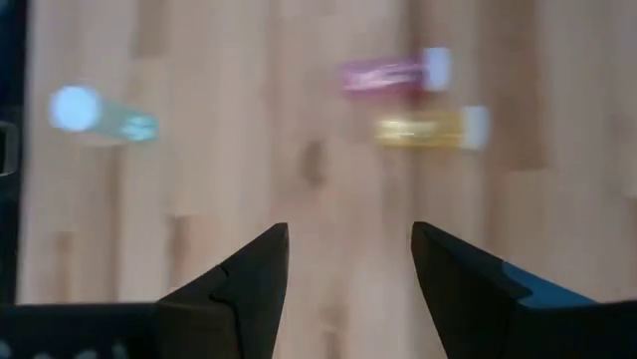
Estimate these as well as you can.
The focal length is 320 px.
Input: If I drag the white cap at (76, 101) straight away from the yellow bottle at (454, 129), which way does it move in the image, left or right? Answer in JSON.
Output: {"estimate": "left"}
Input: To tap the yellow bottle at (454, 129) on the edge nearest to the gripper, which edge should the gripper aim for, left or right as seen by the camera? Answer in JSON.
Output: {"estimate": "left"}
Input: From the camera's view, which way should the gripper move to reach the white cap at (76, 101): left or right? Answer in JSON.
Output: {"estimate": "left"}
